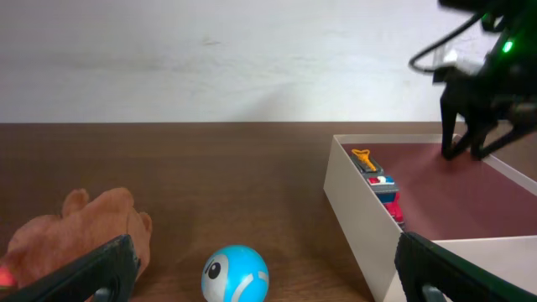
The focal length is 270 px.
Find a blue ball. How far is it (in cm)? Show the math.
Position in the image: (236, 272)
Edges: (202, 273), (268, 273)
Size in the image = 268 - 202 = 66 px
Real size ≈ 5.5 cm
Distance = focal length · real size / size in the image = 270 · 5.5 / 66 = 22.5 cm
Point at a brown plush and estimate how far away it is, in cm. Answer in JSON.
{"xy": [54, 239], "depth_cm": 22.2}
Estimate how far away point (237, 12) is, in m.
0.512
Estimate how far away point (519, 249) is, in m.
0.226
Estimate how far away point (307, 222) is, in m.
0.352
